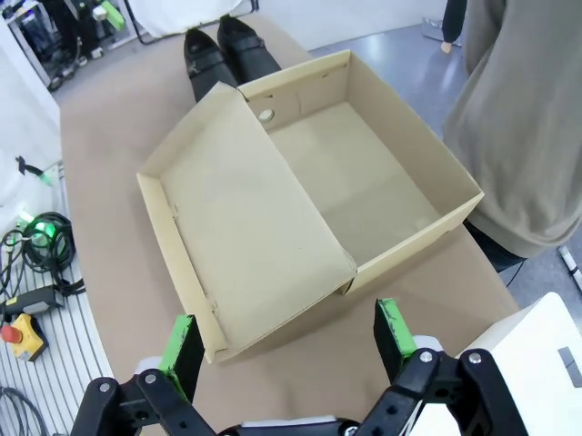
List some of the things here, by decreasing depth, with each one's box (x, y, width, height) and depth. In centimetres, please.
1. coiled black cable: [0, 212, 85, 86]; 62.1 cm
2. black shoe: [217, 15, 64, 69]; 57.8 cm
3. black shoe: [184, 28, 55, 74]; 56.0 cm
4. open cardboard box: [137, 51, 346, 310]; 40.3 cm

